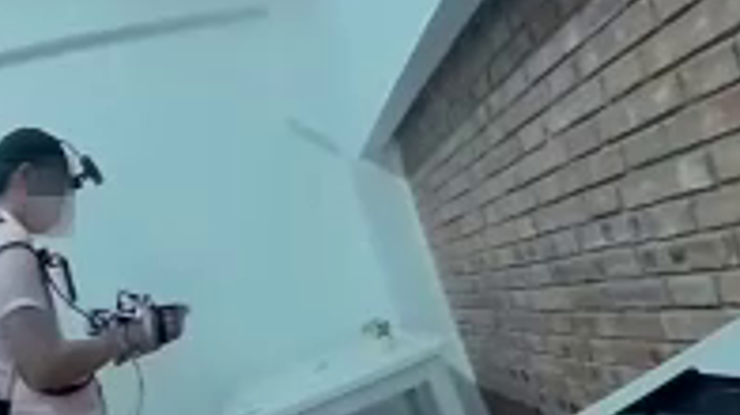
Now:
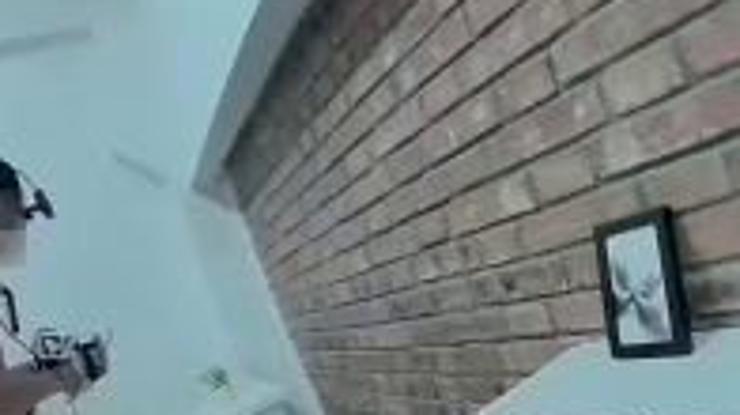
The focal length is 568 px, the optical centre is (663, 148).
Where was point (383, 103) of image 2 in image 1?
[562, 82]
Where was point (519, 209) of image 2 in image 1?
[695, 186]
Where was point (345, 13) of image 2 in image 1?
out of view
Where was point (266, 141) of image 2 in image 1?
[438, 113]
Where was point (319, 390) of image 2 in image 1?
[469, 346]
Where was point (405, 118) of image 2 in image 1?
[585, 97]
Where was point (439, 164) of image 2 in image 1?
[616, 140]
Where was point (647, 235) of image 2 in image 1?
out of view
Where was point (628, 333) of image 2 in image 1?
out of view
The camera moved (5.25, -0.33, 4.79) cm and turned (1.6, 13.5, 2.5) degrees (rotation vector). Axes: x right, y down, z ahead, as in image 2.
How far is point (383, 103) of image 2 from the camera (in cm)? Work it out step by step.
Same point in image 1: (562, 82)
Lens distortion: too large to triangulate
Depth ≈ 91.3 cm
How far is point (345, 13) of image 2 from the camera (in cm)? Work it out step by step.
Same point in image 1: out of view, so can't triangulate
Depth ≈ 92.5 cm
